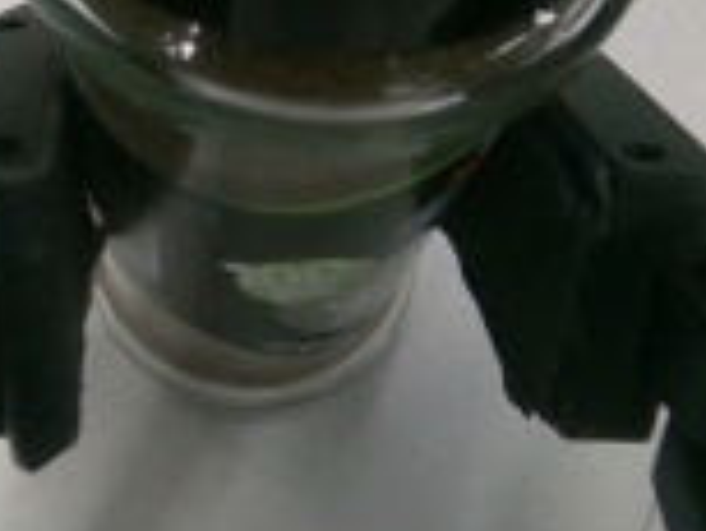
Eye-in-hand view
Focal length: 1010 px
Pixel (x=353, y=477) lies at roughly 13 cm from the camera.
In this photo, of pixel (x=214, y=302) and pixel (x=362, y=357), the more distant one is pixel (x=362, y=357).
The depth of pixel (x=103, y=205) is 8 cm.
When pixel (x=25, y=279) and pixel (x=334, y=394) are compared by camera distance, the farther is pixel (x=334, y=394).
